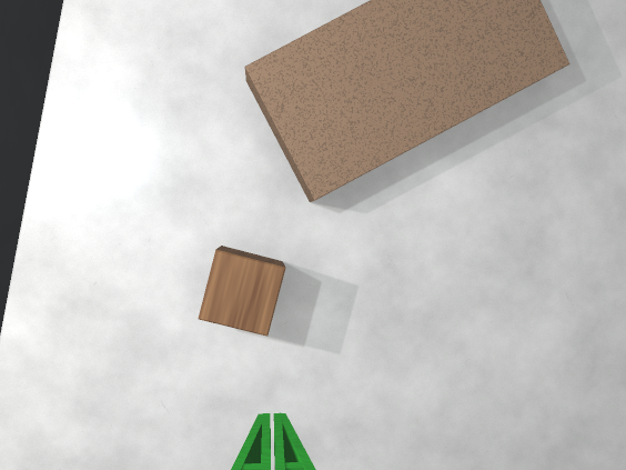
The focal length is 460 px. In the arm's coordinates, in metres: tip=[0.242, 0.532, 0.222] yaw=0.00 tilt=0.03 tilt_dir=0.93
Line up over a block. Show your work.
Block: at (242, 290)
Going straight down, the gripper lands at: (264, 302)
Error right in the image ≈ -0.016 m
Error up in the image ≈ 0.009 m
Image right, in the arm's axes = (cos(yaw), sin(yaw)) = (cos(0.00), sin(0.00)) = (1.000, 0.000)
Image up, in the arm's axes = (-sin(yaw), cos(yaw)) = (0.000, 1.000)
Move = error right × image right + error up × image up = -0.016 × (1.000, 0.000) + 0.009 × (0.000, 1.000) = (-0.016, 0.009) m
New position = tip + move = (0.242, 0.532) + (-0.016, 0.009) = (0.226, 0.541) m
Length of the move = √((-0.016)² + 0.009²) = 0.018 m
Lined up to begin with (within 0.02 m)? 0.018 < 0.02, so yes
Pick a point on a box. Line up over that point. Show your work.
Box: at (400, 73)
Going straight down, the gripper lands at: (264, 302)
Error right in the image ≈ 0.106 m
Error up in the image ≈ 0.168 m
Image right, in the arm's axes = (cos(yaw), sin(yaw)) = (cos(0.00), sin(0.00)) = (1.000, 0.000)
Image up, in the arm's axes = (-sin(yaw), cos(yaw)) = (0.000, 1.000)
Move = error right × image right + error up × image up = 0.106 × (1.000, 0.000) + 0.168 × (0.000, 1.000) = (0.106, 0.168) m
New position = tip + move = (0.242, 0.532) + (0.106, 0.168) = (0.348, 0.700) m
Length of the move = √(0.106² + 0.168²) = 0.199 m
Lined up to begin with (within 0.02 m)? 0.199 ≥ 0.02, so no
